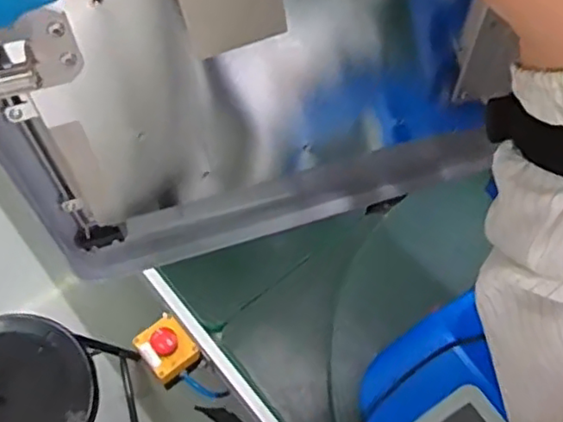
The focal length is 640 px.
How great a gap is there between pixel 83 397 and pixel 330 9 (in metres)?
0.779

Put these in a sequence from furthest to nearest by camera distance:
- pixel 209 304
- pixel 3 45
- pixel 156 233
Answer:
pixel 209 304, pixel 156 233, pixel 3 45

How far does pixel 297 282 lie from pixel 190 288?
16.3 cm

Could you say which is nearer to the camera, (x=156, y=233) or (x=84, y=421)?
(x=156, y=233)

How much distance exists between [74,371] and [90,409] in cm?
6.9

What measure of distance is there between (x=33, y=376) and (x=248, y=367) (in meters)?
0.397

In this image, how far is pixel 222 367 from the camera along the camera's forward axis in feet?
3.035

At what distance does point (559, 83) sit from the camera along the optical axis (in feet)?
0.691

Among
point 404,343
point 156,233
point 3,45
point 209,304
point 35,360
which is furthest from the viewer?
point 35,360

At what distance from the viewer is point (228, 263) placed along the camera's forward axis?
995mm

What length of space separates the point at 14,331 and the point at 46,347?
0.072 meters

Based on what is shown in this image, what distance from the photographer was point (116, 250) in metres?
0.475

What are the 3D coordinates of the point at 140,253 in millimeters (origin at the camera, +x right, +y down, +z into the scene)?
(-106, 32, 482)

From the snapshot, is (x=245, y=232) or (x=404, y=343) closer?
(x=245, y=232)

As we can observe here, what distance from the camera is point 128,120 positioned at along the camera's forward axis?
60.5 centimetres

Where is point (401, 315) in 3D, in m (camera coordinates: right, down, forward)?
(0.172, 0.150, 0.921)

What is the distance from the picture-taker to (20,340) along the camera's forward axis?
1.102 m

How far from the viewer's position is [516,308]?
0.858 ft

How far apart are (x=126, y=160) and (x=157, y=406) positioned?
0.892 m

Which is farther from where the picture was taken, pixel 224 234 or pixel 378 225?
pixel 378 225

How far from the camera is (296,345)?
0.937m

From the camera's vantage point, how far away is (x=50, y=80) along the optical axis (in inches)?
12.32

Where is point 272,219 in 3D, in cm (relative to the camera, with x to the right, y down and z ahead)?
(-0.7, 0.7, 51.1)
